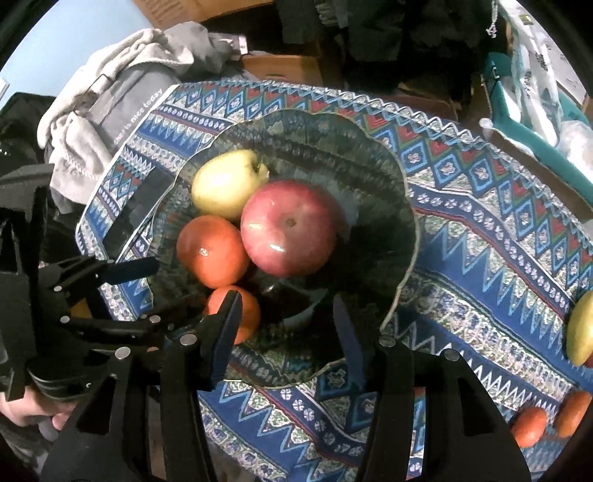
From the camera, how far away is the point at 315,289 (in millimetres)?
185

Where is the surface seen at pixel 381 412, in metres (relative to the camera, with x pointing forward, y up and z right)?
(0.045, -0.046, 0.025)

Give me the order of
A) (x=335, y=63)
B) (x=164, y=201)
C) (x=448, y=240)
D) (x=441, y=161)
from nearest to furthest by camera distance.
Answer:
(x=448, y=240), (x=441, y=161), (x=164, y=201), (x=335, y=63)

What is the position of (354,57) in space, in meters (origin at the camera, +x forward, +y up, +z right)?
(0.324, 0.353, 0.130)

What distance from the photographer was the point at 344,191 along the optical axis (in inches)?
7.91

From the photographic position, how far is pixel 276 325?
18.6 cm

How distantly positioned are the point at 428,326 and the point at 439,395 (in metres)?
0.09

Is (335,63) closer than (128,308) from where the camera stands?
No

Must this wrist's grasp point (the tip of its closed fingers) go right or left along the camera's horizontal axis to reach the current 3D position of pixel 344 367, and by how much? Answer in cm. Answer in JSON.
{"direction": "right", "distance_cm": 4.2}

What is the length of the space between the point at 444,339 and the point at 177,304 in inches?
7.39

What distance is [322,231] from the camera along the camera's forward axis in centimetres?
15.0

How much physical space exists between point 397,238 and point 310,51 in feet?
2.22

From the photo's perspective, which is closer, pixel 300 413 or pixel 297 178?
pixel 300 413

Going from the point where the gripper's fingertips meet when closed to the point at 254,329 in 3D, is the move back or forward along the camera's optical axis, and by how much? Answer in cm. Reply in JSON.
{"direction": "forward", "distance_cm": 3.6}

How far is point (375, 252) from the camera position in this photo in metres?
0.17

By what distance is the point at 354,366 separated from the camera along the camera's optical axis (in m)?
0.07

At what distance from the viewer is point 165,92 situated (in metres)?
0.38

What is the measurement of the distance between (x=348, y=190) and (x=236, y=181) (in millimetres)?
99

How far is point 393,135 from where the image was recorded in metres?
0.20

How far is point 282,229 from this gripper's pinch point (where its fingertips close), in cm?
4.9

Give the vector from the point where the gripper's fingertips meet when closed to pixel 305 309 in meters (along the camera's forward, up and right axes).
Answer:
(0.053, -0.021, 0.014)

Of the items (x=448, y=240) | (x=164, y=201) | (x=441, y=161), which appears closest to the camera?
(x=448, y=240)

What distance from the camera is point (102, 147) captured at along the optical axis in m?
0.33

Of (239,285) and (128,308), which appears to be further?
(128,308)

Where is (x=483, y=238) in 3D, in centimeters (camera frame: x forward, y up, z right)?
(13.2, 0.1, 15.6)

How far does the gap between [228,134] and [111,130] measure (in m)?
0.36

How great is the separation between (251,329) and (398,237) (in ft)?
0.41
